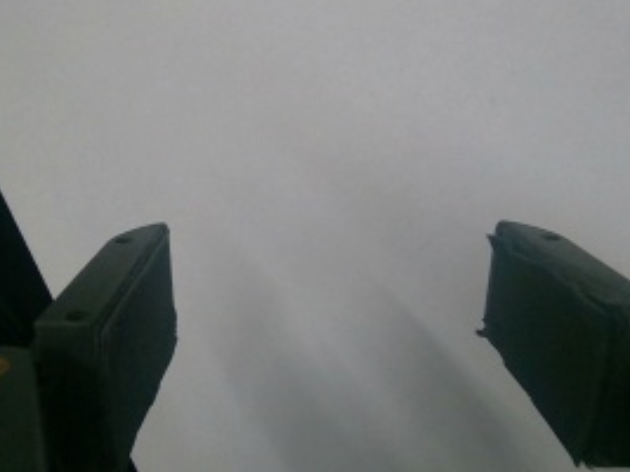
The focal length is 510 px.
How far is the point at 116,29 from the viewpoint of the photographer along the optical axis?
0.212m

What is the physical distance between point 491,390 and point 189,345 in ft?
0.250

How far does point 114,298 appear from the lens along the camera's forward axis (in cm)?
7.1

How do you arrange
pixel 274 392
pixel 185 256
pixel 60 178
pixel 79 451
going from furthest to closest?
1. pixel 60 178
2. pixel 185 256
3. pixel 274 392
4. pixel 79 451

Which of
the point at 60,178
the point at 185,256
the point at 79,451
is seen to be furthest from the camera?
the point at 60,178

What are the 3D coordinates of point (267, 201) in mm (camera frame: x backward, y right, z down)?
(-157, -15, -10)

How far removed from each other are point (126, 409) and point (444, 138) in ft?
0.400

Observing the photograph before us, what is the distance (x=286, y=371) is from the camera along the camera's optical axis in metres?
0.130

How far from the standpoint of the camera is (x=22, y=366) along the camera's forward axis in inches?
2.44

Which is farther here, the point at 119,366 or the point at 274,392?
the point at 274,392

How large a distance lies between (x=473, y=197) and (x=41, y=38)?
0.195 metres

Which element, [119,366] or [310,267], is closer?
[119,366]

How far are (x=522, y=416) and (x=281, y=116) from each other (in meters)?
0.113

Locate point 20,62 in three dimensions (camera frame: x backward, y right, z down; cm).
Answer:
(-21.0, -12.7, -7.4)

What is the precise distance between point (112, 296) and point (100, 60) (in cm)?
16.6

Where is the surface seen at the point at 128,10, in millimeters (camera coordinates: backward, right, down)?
(-217, -82, -99)

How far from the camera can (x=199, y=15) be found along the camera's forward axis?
0.680 ft

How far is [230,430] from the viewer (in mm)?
125

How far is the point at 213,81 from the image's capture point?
0.612 ft

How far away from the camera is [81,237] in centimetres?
16.0

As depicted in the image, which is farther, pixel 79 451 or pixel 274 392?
pixel 274 392

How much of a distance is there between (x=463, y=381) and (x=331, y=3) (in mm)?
148

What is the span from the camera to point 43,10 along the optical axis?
0.228 meters
